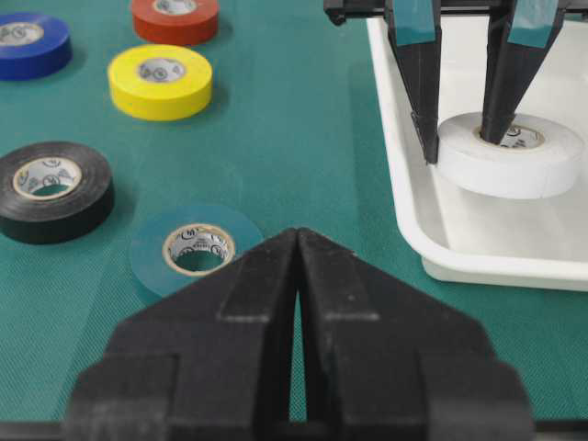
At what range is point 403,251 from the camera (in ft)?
1.153

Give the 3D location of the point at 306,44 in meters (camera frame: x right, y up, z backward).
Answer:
(0.014, 0.162, -0.524)

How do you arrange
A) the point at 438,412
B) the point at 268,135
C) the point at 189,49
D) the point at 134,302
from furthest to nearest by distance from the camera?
the point at 189,49 → the point at 268,135 → the point at 134,302 → the point at 438,412

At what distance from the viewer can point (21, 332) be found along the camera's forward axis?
289mm

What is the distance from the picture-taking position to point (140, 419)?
3.15 inches

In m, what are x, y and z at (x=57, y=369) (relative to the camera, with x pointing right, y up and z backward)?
(-0.108, -0.065, -0.276)

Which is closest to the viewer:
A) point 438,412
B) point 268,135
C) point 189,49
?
point 438,412

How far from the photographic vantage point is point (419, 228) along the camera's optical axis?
30.3 cm

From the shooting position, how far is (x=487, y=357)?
8.5 cm

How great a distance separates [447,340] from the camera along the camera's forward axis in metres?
0.091

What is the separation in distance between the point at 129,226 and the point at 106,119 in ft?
0.360

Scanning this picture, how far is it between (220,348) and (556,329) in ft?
0.916

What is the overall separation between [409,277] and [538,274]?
7.1cm

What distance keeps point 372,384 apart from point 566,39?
20.28 inches

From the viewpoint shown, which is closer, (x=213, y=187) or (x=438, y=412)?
(x=438, y=412)

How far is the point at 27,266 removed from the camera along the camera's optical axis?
0.319 meters

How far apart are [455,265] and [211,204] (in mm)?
137

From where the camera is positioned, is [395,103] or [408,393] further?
[395,103]

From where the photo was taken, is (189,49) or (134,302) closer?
(134,302)

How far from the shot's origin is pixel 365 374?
83mm

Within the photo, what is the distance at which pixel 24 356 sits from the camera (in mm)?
280

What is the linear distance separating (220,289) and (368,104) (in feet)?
1.232

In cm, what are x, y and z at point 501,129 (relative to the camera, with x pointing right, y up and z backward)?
(10.3, 4.9, -29.1)
